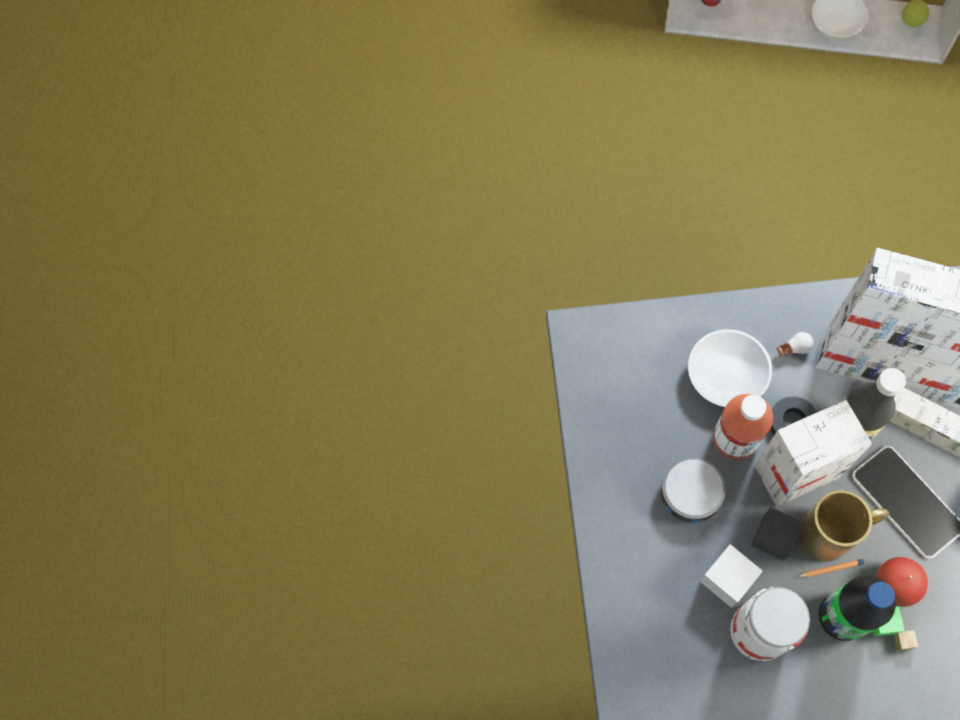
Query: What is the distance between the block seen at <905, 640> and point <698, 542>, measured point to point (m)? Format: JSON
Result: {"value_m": 0.29}
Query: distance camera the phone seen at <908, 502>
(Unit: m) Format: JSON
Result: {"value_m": 1.56}
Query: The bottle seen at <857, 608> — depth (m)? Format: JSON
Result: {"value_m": 1.38}
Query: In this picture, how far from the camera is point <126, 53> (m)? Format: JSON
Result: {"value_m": 2.86}
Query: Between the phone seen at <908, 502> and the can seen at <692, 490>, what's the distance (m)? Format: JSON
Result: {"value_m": 0.30}
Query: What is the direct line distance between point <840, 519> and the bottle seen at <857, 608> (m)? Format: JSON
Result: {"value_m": 0.20}
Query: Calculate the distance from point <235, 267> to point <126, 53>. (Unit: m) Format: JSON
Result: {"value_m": 0.68}
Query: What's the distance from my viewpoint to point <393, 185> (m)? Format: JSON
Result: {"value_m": 2.69}
